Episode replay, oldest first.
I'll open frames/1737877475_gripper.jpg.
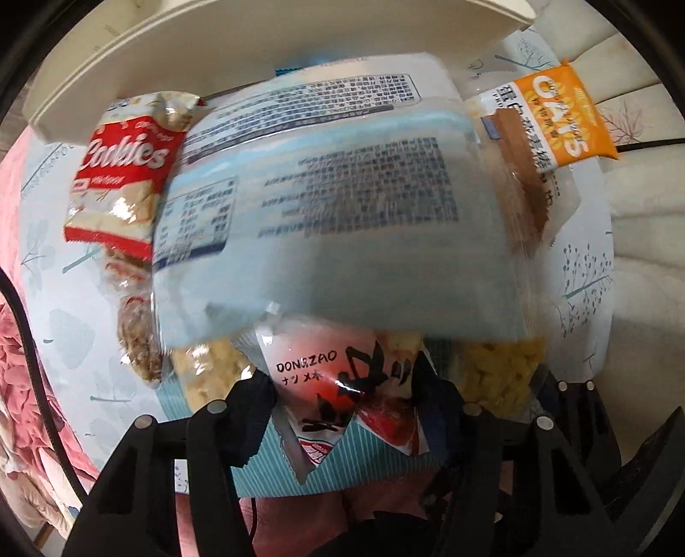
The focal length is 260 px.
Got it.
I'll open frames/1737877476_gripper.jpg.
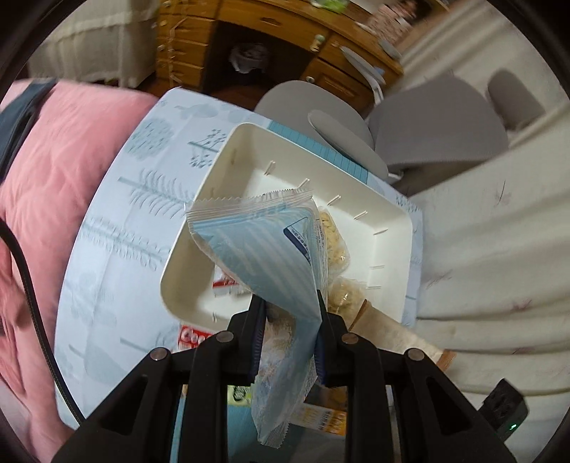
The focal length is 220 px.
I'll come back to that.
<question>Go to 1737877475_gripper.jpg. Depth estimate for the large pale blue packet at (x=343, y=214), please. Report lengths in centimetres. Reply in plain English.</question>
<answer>Roughly 7.1 cm.</answer>
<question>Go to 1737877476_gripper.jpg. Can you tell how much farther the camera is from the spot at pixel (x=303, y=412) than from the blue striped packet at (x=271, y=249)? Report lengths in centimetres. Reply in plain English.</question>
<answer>Close to 15.3 cm.</answer>
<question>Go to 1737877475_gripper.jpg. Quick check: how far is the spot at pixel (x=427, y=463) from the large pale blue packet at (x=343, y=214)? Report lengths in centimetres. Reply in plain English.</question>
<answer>Around 20.4 cm.</answer>
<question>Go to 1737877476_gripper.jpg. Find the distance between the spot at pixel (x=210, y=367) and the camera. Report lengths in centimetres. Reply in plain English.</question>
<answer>6.2 cm or so.</answer>
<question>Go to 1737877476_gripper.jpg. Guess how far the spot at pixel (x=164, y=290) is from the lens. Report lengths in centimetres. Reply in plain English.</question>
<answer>Its depth is about 19.3 cm.</answer>
